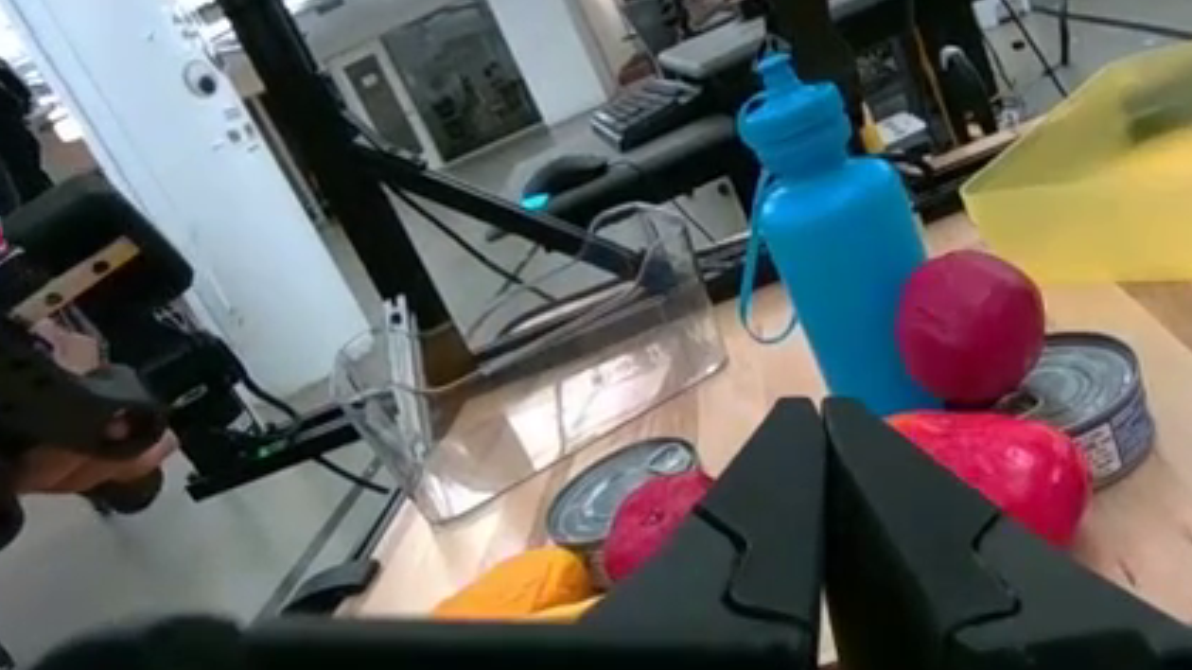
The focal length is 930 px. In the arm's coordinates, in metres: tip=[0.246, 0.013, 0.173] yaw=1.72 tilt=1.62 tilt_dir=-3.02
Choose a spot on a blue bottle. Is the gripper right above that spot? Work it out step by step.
Blue bottle: at (832, 225)
Where the gripper would land: below the picture
Offset right in the picture ≈ 0.013 m
Offset up in the picture ≈ 0.320 m
Picture right, in the arm's axes = (cos(yaw), sin(yaw)) = (cos(1.72), sin(1.72)) = (-0.149, 0.989)
Picture up, in the arm's axes = (-sin(yaw), cos(yaw)) = (-0.989, -0.149)
Move = offset right · picture right + offset up · picture up = 0.013 · (-0.149, 0.989) + 0.320 · (-0.989, -0.149) = (-0.318, -0.035) m
Goal = tip + move = (0.246, 0.013) + (-0.318, -0.035) = (-0.072, -0.022) m
Distance to move = √((-0.318)² + (-0.035)²) = 0.320 m
Lined up (within 0.02 m)? 0.320 ≥ 0.02, so no
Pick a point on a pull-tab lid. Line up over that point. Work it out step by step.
Pull-tab lid: at (796, 120)
Where the gripper would land: below the picture
Offset right in the picture ≈ 0.015 m
Offset up in the picture ≈ 0.335 m
Picture right, in the arm's axes = (cos(yaw), sin(yaw)) = (cos(1.72), sin(1.72)) = (-0.149, 0.989)
Picture up, in the arm's axes = (-sin(yaw), cos(yaw)) = (-0.989, -0.149)
Move = offset right · picture right + offset up · picture up = 0.015 · (-0.149, 0.989) + 0.335 · (-0.989, -0.149) = (-0.334, -0.035) m
Goal = tip + move = (0.246, 0.013) + (-0.334, -0.035) = (-0.088, -0.022) m
Distance to move = √((-0.334)² + (-0.035)²) = 0.336 m
Already lined up (within 0.02 m)? 0.336 ≥ 0.02, so no
